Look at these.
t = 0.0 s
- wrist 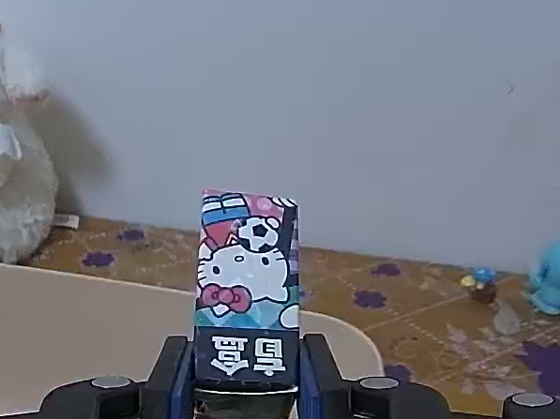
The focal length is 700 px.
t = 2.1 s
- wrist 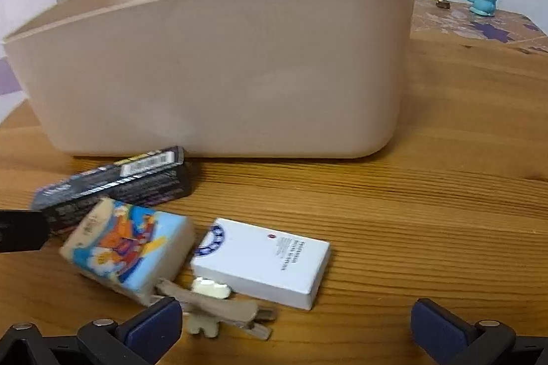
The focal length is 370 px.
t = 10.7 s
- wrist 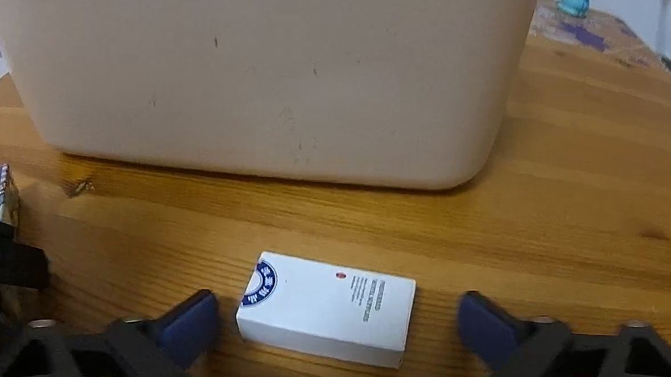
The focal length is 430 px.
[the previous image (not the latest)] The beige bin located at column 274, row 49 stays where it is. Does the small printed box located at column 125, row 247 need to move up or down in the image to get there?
Up

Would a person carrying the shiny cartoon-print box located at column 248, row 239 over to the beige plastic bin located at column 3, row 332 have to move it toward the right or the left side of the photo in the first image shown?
Left

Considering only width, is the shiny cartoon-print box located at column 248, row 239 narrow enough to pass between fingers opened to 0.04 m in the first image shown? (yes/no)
Yes

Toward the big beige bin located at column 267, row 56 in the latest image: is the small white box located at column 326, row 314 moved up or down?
Up

